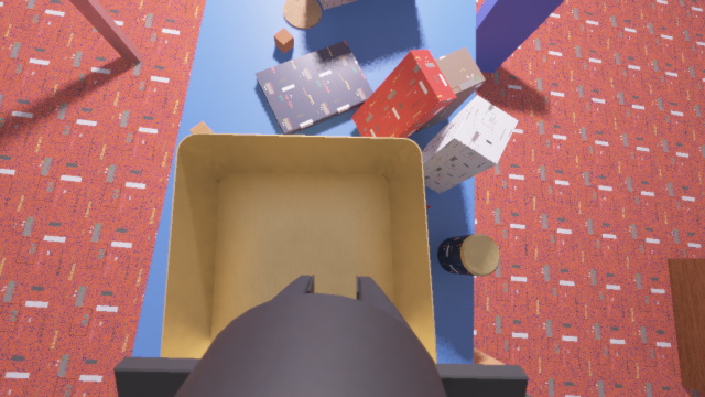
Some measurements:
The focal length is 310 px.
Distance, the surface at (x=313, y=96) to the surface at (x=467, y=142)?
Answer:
341 mm
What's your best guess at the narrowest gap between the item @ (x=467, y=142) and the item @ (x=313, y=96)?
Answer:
151 mm
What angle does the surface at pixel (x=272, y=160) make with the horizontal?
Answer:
90 deg
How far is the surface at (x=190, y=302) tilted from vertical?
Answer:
0 deg
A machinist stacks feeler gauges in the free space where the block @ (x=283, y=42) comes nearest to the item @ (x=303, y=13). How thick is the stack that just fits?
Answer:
33 mm
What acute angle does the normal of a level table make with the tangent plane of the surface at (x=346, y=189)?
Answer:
90 deg
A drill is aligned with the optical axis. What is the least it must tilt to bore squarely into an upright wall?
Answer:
77 deg
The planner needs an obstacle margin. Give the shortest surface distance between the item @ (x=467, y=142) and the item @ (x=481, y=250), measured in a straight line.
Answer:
94 mm
